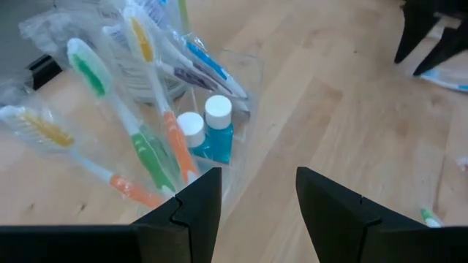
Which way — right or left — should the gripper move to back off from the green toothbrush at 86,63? right
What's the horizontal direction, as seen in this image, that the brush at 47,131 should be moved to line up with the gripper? right
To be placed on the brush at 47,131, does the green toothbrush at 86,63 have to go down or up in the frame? down
